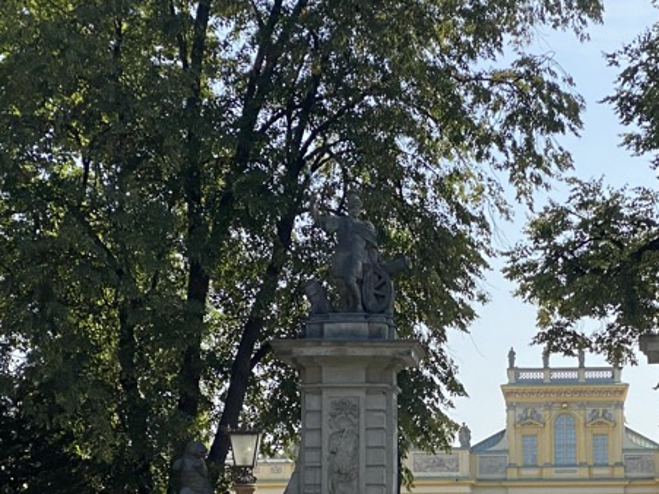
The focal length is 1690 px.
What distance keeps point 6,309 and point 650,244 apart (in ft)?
41.2

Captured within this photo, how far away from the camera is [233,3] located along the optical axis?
92.3 feet

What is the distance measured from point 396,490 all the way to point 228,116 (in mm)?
6849

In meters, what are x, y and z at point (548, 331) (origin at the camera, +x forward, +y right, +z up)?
(33.30, 4.34, -1.66)

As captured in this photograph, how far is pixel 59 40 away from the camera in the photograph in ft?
83.6

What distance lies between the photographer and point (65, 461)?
27907 mm

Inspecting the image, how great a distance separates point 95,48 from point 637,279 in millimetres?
11861

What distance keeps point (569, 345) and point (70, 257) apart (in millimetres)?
11249

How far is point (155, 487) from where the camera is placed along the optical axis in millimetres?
27729

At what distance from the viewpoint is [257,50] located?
93.7 ft

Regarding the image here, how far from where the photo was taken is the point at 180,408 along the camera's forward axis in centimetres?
2710

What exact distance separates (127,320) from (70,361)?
131 cm

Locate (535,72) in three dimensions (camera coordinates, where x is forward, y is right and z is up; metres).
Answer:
(29.16, 3.55, 3.01)

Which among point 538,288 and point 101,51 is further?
point 538,288

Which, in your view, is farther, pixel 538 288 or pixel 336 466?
pixel 538 288

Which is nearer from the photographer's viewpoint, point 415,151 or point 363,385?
point 363,385

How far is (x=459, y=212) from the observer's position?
96.3 ft

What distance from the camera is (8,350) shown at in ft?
89.9

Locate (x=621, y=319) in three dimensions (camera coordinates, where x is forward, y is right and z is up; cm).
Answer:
(3220, 562, -138)

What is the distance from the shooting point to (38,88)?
25736 millimetres

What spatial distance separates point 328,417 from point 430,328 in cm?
491
